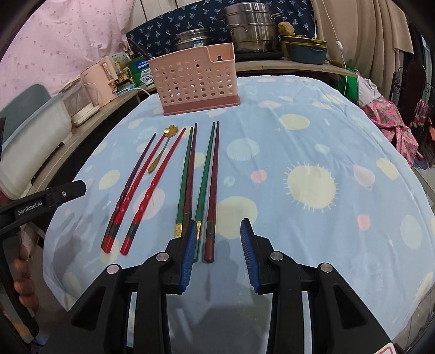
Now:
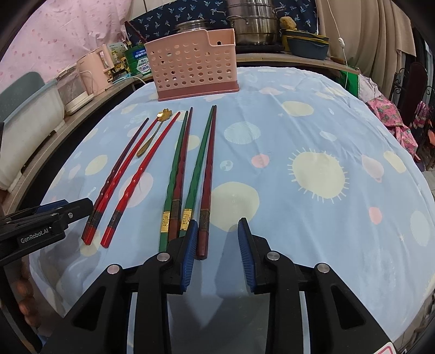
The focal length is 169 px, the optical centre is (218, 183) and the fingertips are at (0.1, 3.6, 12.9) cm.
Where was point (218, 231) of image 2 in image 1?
[223, 239]
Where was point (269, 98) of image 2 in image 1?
[268, 111]
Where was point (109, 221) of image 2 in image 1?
[127, 232]
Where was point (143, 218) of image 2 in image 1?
[158, 230]
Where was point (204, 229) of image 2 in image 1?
[211, 238]
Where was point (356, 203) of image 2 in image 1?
[346, 212]
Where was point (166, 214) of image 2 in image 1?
[178, 225]
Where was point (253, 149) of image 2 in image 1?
[252, 165]
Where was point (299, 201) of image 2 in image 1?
[292, 212]
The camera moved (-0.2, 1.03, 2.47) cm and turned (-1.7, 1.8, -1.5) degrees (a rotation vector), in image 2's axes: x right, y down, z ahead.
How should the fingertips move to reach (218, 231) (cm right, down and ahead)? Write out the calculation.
Match in image 1: (223, 239)
Lens distortion: small
Corrected for the turn = (223, 239) rotated by (1.7, -1.8, 1.5) degrees = (216, 234)
Shift in y = 234 - 231 = 3 px, too small to triangulate
Depth: about 12.6 cm
Right of the camera = (x - centre x) * depth / focal length = (218 - 218) * 12.6 / 169 = 0.0 cm
Down from the camera = (y - centre y) * depth / focal length = (231 - 183) * 12.6 / 169 = 3.6 cm
From the fingertips = (right, down, depth) - fingertips = (0.0, 3.6, 12.6) - (0.1, 3.6, 12.9) = (-0.1, 0.0, -0.3) cm
Between the fingers? yes
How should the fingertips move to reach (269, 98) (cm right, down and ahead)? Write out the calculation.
Match in image 1: (268, 111)
Lens distortion: too large to triangulate
Depth: about 26.4 cm
Right of the camera: about 9.1 cm
Down from the camera: about -15.1 cm
From the fingertips = (right, down, depth) - fingertips = (9.1, -15.1, 26.4) - (0.1, 3.6, 12.9) = (9.0, -18.7, 13.5) cm
Between the fingers? no
